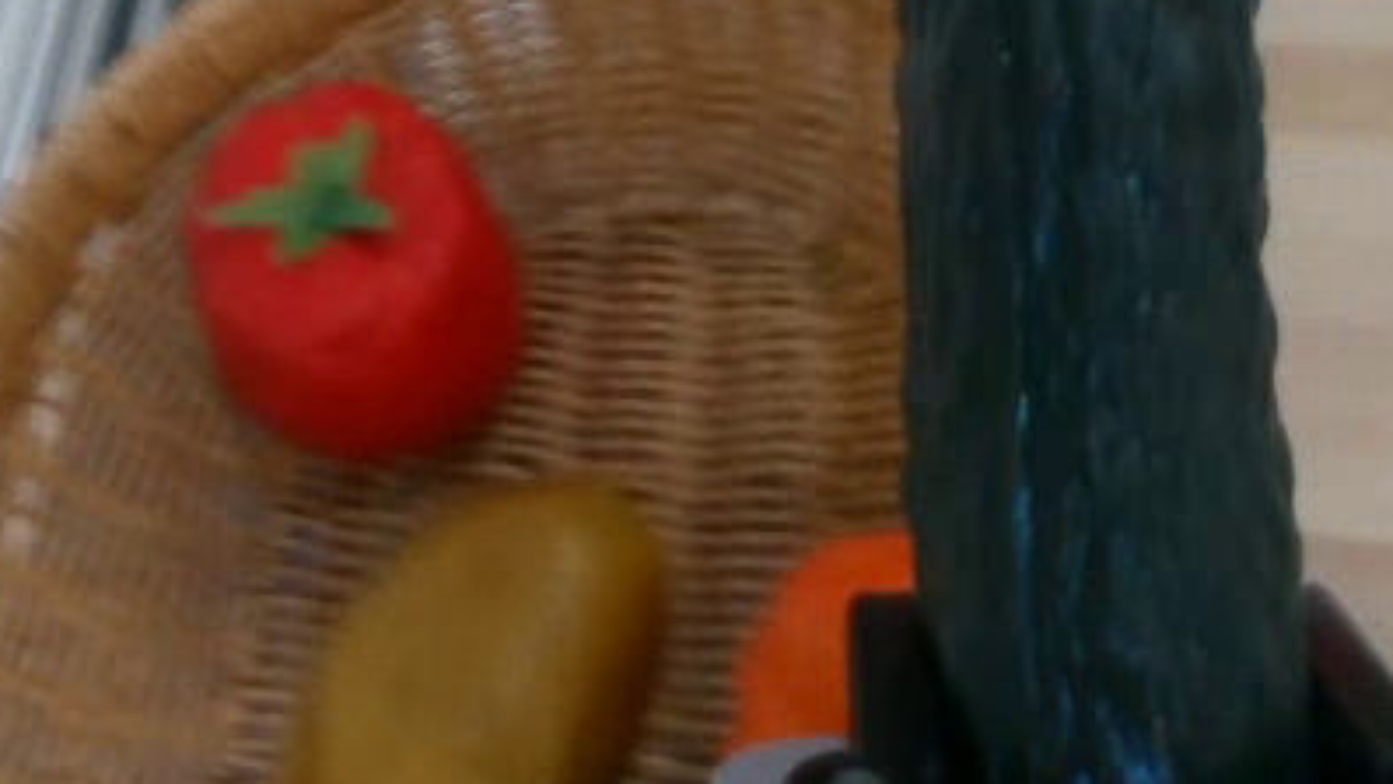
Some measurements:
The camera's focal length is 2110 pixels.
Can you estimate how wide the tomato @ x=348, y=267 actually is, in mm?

Best guess: 62 mm.

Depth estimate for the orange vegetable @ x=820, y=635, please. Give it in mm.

Roughly 351 mm from the viewpoint.

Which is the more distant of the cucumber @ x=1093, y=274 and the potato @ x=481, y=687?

That would be the potato.

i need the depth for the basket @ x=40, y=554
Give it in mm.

The depth is 439 mm.

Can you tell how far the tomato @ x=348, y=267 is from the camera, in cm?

Close to 41.8 cm.

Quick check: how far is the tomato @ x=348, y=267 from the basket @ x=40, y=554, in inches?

Around 3.6 in.

